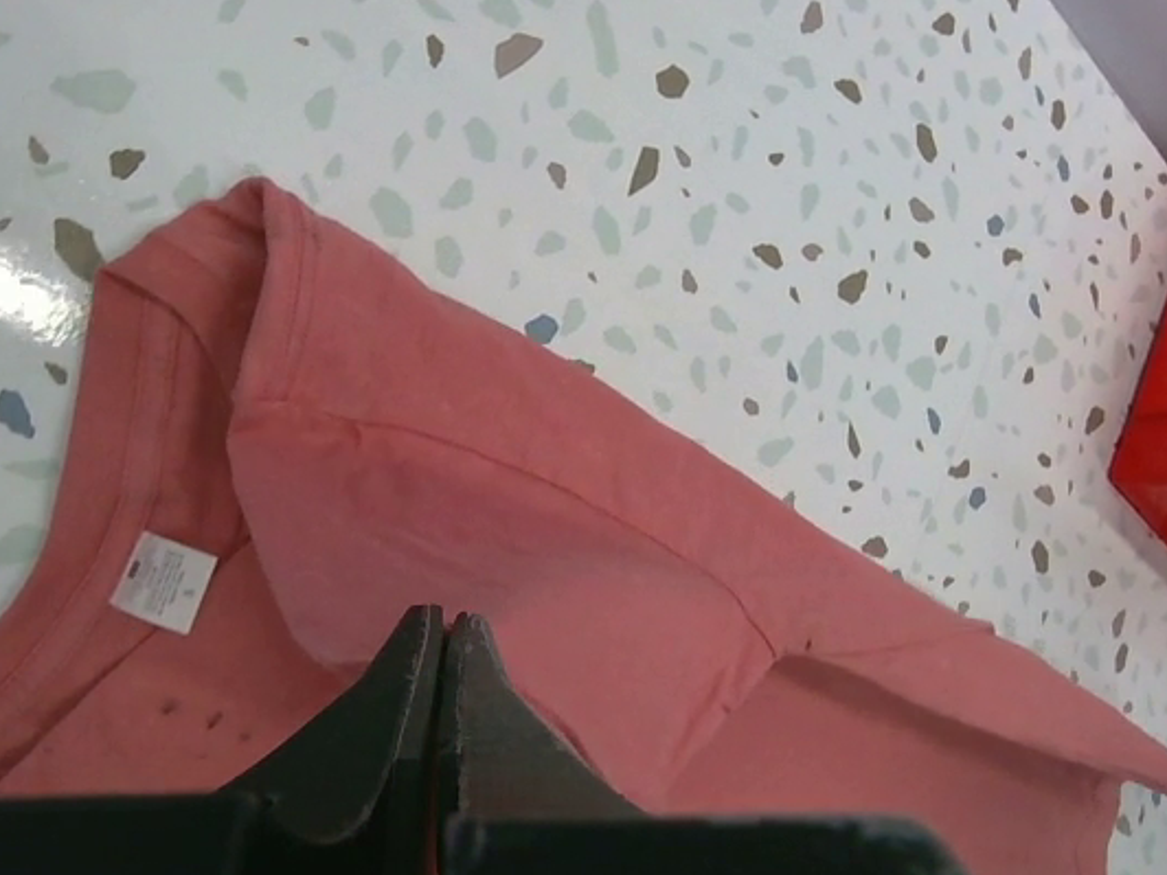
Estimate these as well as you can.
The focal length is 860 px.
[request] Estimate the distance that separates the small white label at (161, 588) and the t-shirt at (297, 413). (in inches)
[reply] 2.9 inches
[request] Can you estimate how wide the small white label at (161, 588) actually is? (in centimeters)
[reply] 2.6 centimeters
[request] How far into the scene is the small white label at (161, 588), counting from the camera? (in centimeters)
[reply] 28.1 centimeters
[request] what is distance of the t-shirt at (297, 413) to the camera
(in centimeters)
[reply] 28.6 centimeters
